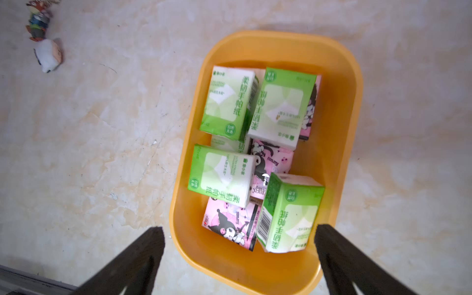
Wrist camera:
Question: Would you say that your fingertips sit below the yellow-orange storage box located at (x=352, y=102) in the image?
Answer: yes

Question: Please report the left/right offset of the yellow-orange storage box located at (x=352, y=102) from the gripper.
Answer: right by 10.9 centimetres

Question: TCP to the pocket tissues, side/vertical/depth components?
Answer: left by 0.8 centimetres, up by 4.6 centimetres, forward by 12.1 centimetres

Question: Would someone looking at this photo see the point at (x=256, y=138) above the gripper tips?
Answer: yes

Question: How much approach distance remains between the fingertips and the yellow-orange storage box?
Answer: roughly 9.4 centimetres

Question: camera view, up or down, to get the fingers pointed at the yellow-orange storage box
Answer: up

